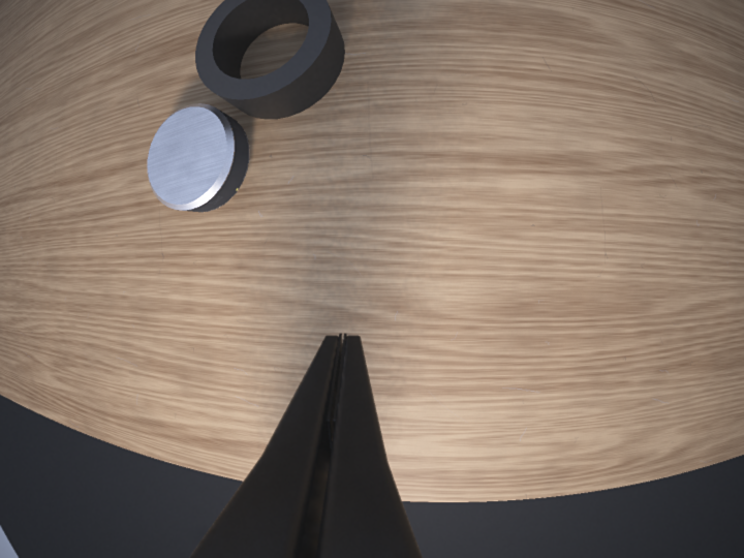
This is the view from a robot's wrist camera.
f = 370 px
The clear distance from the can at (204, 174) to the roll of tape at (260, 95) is 9mm.
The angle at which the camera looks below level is 80°.
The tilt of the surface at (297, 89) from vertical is 0°.
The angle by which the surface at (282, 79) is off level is 0°.
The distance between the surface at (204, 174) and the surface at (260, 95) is 71mm.
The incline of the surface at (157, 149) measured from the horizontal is 0°.
